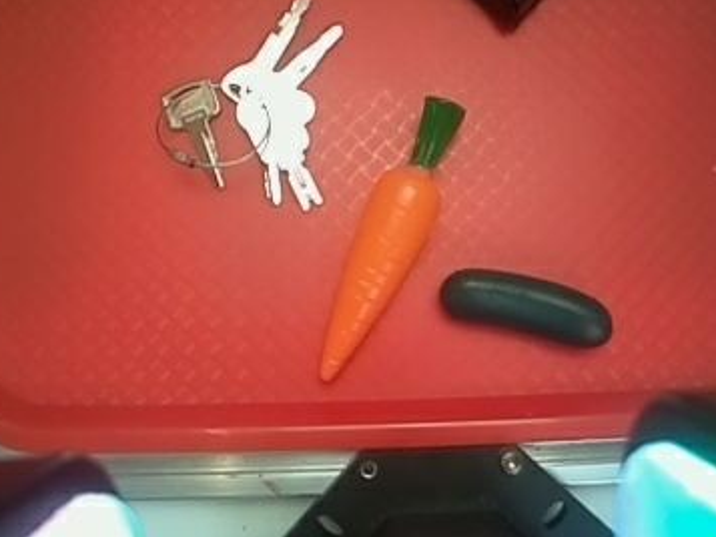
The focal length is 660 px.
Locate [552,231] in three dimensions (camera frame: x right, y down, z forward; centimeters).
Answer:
(8.6, -1.6, 28.9)

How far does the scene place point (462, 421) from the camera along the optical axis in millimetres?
272

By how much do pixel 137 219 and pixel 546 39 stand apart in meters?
0.201

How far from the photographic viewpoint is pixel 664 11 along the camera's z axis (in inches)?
11.60

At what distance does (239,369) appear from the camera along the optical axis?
288 mm

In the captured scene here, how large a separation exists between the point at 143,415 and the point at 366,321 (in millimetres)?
103

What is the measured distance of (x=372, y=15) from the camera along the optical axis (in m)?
0.298

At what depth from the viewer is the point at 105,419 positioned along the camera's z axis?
0.929ft

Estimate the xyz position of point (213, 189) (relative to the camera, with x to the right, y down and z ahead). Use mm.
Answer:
(-64, -35, 294)

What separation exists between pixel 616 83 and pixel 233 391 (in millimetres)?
219

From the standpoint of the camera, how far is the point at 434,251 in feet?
0.949

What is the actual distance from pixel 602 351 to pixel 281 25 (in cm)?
20.4

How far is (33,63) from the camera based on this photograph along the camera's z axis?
0.301 metres

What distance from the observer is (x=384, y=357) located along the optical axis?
287 mm

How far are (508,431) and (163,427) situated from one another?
14.3cm

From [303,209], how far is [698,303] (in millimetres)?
180

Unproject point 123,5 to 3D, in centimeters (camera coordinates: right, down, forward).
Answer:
(-10.8, -12.1, 30.2)

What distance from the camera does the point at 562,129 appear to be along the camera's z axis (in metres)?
0.292
